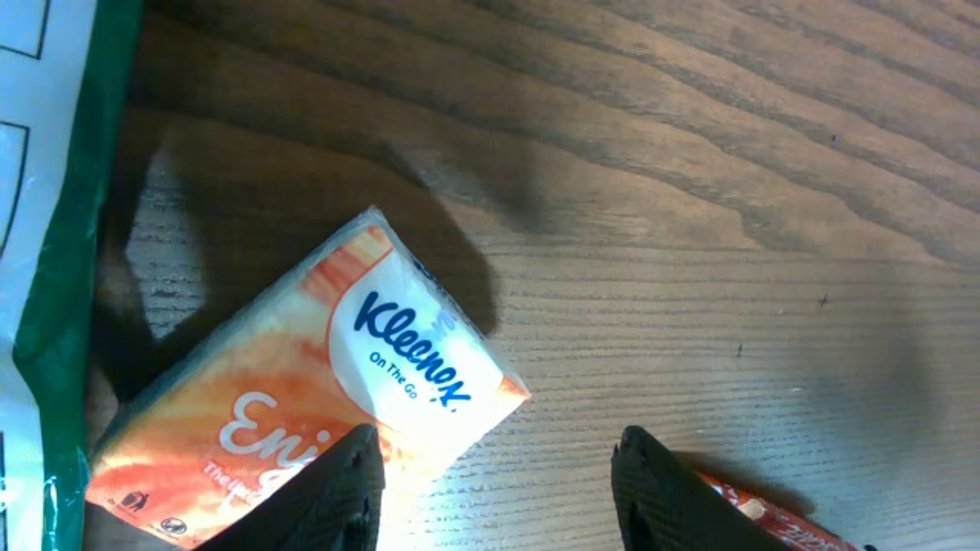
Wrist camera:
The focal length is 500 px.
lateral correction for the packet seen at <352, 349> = Left
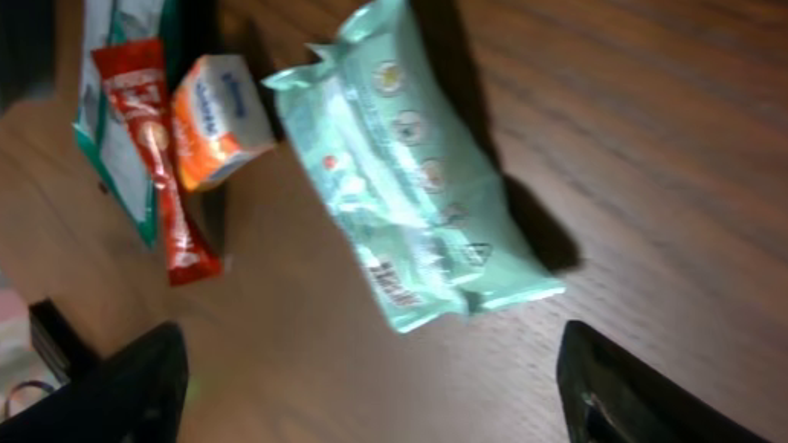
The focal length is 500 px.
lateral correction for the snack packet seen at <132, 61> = Left
